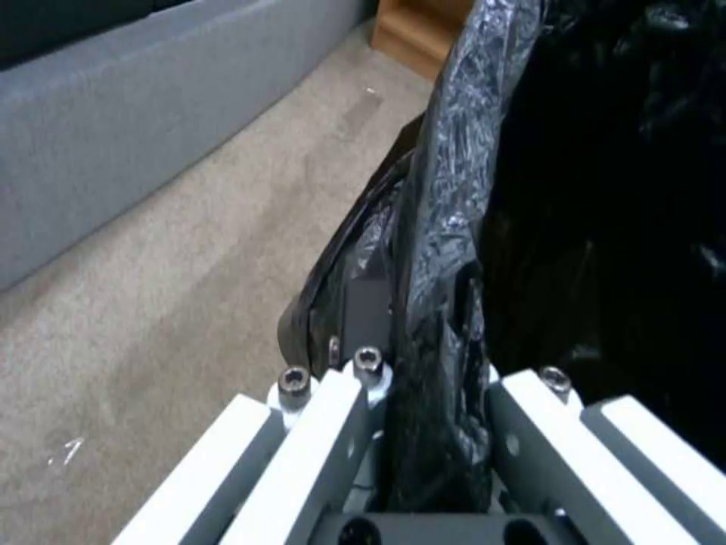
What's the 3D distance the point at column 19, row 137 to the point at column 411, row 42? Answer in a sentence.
The estimated distance from the point at column 411, row 42 to the point at column 19, row 137 is 90 cm.
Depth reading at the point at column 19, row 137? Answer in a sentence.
The distance from the camera to the point at column 19, row 137 is 37 cm.
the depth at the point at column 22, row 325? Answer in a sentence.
Seen from the camera, the point at column 22, row 325 lies at a depth of 41 cm.
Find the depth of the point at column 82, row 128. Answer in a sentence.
The camera depth at the point at column 82, row 128 is 42 cm.
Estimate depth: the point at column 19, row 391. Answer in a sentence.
In camera coordinates, the point at column 19, row 391 has a depth of 38 cm.
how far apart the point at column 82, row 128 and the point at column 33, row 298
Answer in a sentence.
The distance from the point at column 82, row 128 to the point at column 33, row 298 is 16 cm.
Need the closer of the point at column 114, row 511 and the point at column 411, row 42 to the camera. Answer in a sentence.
Comparing the point at column 114, row 511 and the point at column 411, row 42, the smaller distance from the camera belongs to the point at column 114, row 511.
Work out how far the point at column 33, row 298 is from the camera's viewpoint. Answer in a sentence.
The depth of the point at column 33, row 298 is 43 cm.
